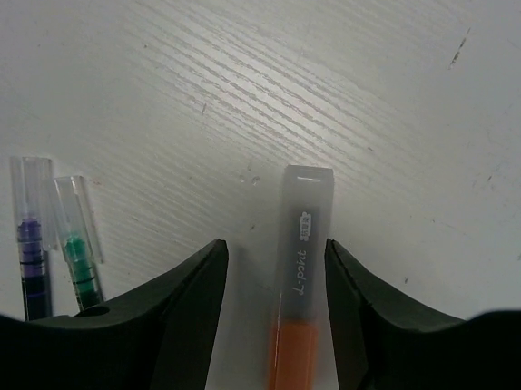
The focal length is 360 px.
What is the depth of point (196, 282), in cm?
10.1
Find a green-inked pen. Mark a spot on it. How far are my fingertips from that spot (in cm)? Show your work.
Where the fingertips would meet: at (275, 249), depth ~ 14.9 cm
Green-inked pen: at (75, 229), depth ~ 16.9 cm
Forward = object depth - fingertip depth = 16.9 - 14.9 = 2.0 cm
Right of the fingertips ~ -9.7 cm
Down from the fingertips ~ -0.7 cm
Straight-line distance = sqrt(forward**2 + right**2 + down**2) = sqrt(2.0**2 + (-9.7)**2 + (-0.7)**2) = 9.9 cm
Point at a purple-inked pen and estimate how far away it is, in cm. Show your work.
Pixel: (29, 171)
Opposite edges: (16, 238), (54, 236)
Size in the image = sqrt((54 - 16)**2 + (238 - 236)**2) = 38 px
Actual size ~ 1.8 cm
Depth = focal length * actual size / size in the image = 360 * 1.8 / 38 = 17.1 cm
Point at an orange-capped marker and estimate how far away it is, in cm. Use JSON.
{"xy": [307, 186], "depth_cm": 17.2}
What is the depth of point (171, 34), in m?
0.162
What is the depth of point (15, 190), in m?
0.166
